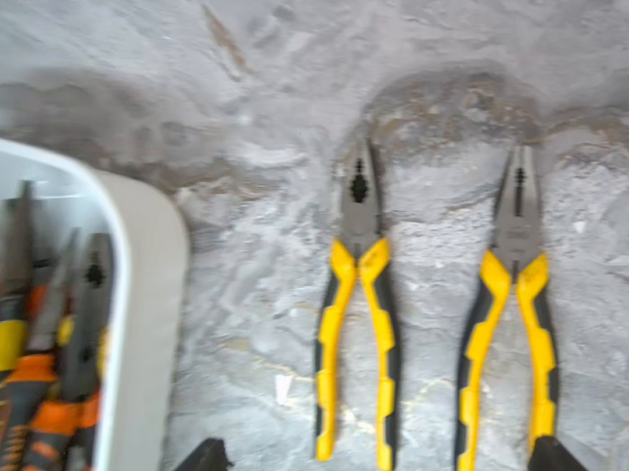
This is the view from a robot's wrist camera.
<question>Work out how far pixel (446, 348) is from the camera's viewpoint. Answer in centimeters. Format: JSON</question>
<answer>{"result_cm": 21.8}</answer>
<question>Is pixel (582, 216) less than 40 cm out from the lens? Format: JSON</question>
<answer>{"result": true}</answer>
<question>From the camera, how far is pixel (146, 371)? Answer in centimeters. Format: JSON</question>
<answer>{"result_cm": 24.6}</answer>
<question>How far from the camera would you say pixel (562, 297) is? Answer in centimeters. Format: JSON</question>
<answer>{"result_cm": 19.3}</answer>
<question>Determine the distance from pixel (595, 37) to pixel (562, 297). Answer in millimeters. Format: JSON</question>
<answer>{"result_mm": 129}</answer>
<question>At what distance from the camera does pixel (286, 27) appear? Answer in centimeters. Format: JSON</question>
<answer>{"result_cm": 24.2}</answer>
